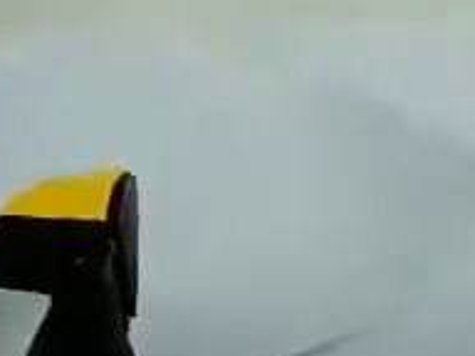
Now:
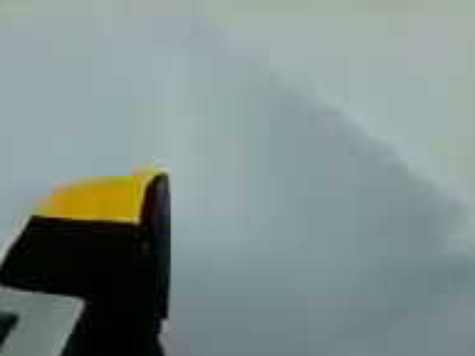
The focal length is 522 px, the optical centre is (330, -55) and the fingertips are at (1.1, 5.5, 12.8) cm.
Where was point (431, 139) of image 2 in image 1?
[449, 143]
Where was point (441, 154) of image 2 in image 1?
[463, 157]
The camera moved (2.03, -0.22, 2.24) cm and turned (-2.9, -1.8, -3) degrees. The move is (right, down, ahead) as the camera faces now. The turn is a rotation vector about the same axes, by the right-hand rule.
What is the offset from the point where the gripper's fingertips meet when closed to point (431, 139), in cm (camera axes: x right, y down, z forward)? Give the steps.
Match in image 1: (449, 143)
Lens distortion: too large to triangulate
Depth by eye ~ 16.5 cm
Right of the camera ~ 3.4 cm
Down from the camera ~ 6.6 cm
From the fingertips = (right, down, depth) - fingertips = (3.4, 6.6, 16.5) - (1.1, 5.5, 12.8) = (2.3, 1.1, 3.7) cm
Between the fingers? no
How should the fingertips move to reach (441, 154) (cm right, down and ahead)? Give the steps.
Match in image 1: (463, 157)
Lens distortion: too large to triangulate
Depth by eye ~ 15.7 cm
Right of the camera ~ 3.6 cm
Down from the camera ~ 6.8 cm
From the fingertips = (right, down, depth) - fingertips = (3.6, 6.8, 15.7) - (1.1, 5.5, 12.8) = (2.5, 1.3, 2.9) cm
Between the fingers? no
